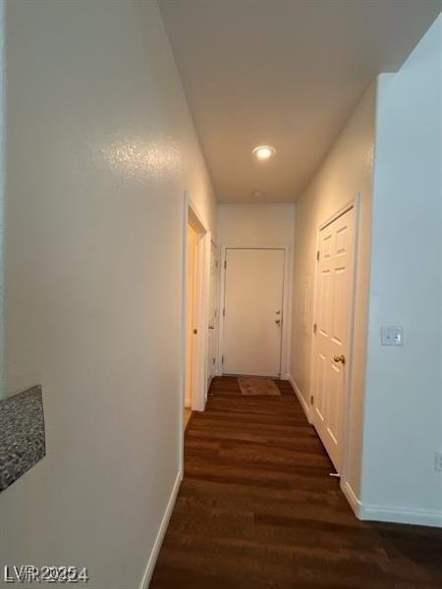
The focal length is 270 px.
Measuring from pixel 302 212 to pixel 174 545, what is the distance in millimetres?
3449

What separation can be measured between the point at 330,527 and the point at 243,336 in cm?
270

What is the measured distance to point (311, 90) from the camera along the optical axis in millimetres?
1707

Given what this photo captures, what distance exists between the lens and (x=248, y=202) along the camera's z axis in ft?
13.2

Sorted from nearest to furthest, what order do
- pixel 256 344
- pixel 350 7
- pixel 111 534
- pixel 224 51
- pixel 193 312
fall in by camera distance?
pixel 111 534 < pixel 350 7 < pixel 224 51 < pixel 193 312 < pixel 256 344

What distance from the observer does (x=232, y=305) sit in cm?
416

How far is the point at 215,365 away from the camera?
13.5 ft

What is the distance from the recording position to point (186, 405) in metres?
3.04

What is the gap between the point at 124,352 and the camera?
37.4 inches

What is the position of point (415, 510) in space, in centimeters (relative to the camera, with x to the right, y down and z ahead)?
(114, 127, 161)

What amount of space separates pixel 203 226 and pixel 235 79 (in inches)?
49.1

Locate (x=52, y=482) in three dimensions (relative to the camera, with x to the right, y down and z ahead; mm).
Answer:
(-373, 417, 609)

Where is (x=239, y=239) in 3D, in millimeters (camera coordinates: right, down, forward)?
(271, -827, 4094)

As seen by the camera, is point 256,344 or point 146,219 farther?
point 256,344

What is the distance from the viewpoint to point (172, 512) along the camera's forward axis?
163cm

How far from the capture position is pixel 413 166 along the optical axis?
5.08ft

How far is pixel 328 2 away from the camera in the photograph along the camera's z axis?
1.17 meters

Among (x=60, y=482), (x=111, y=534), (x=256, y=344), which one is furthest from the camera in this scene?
(x=256, y=344)

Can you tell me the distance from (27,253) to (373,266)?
1644mm

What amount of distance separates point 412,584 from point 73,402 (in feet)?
5.82

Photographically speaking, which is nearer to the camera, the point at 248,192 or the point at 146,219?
the point at 146,219

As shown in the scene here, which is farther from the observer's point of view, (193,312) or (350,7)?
(193,312)

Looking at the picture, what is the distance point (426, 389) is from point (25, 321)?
194 cm
